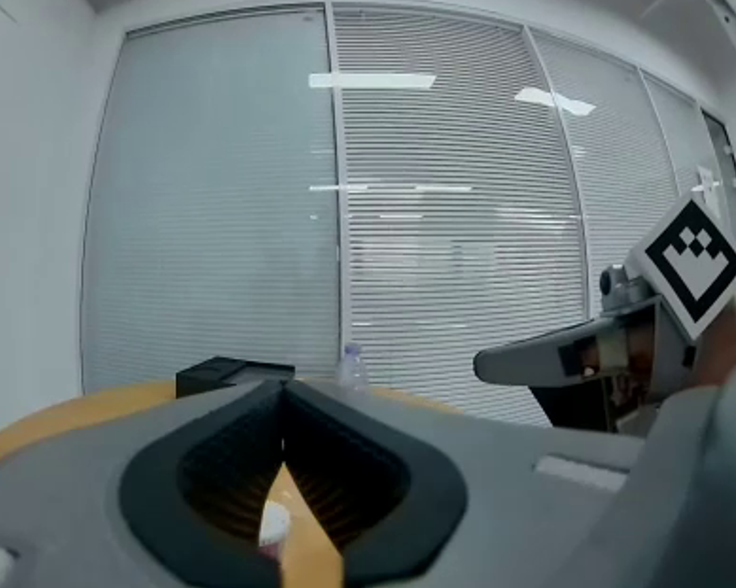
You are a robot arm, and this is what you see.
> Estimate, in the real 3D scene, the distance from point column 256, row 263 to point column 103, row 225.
about 0.709 meters
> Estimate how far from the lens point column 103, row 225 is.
about 0.818 meters
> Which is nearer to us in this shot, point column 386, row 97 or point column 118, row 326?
point column 118, row 326
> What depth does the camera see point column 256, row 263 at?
about 0.963 meters
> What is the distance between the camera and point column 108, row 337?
about 0.850 meters
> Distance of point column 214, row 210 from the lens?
about 0.921 meters
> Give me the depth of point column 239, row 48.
about 0.901 meters
